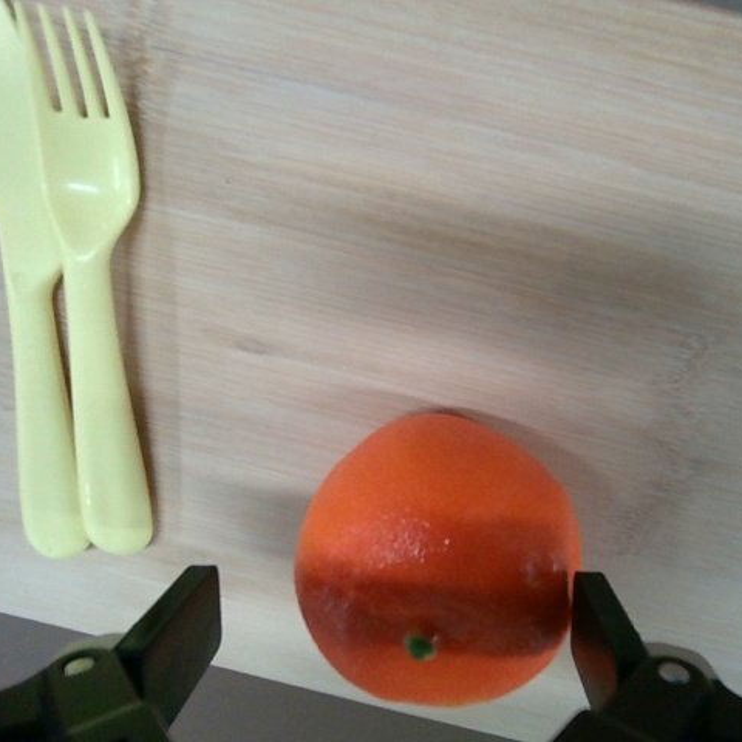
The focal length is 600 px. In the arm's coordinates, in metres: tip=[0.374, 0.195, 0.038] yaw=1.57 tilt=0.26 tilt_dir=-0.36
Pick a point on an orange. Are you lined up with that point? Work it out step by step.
Orange: pixel (438, 555)
Spot straight below the gripper: (396, 604)
Gap right in the picture ≈ 0.014 m
Gap up in the picture ≈ 0.029 m
Picture right, in the arm's axes = (cos(yaw), sin(yaw)) = (cos(1.57), sin(1.57)) = (0.001, 1.000)
Picture up, in the arm's axes = (-sin(yaw), cos(yaw)) = (-1.000, 0.001)
Move = gap right * picture right + gap up * picture up = 0.014 * (0.001, 1.000) + 0.029 * (-1.000, 0.001) = (-0.029, 0.014) m
Goal = tip + move = (0.374, 0.195) + (-0.029, 0.014) = (0.345, 0.209) m
Length of the move = sqrt((-0.029)^2 + 0.014^2) = 0.032 m
Lined up (within 0.02 m)? 0.032 >= 0.02, so no
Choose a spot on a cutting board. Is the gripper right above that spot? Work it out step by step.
Cutting board: pixel (612, 231)
Spot straight below the gripper: (396, 604)
Gap right in the picture ≈ 0.056 m
Gap up in the picture ≈ 0.097 m
Picture right, in the arm's axes = (cos(yaw), sin(yaw)) = (cos(1.57), sin(1.57)) = (0.001, 1.000)
Picture up, in the arm's axes = (-sin(yaw), cos(yaw)) = (-1.000, 0.001)
Move = gap right * picture right + gap up * picture up = 0.056 * (0.001, 1.000) + 0.097 * (-1.000, 0.001) = (-0.097, 0.056) m
Goal = tip + move = (0.374, 0.195) + (-0.097, 0.056) = (0.277, 0.251) m
Length of the move = sqrt((-0.097)^2 + 0.056^2) = 0.112 m
Lined up (within 0.02 m)? 0.112 >= 0.02, so no
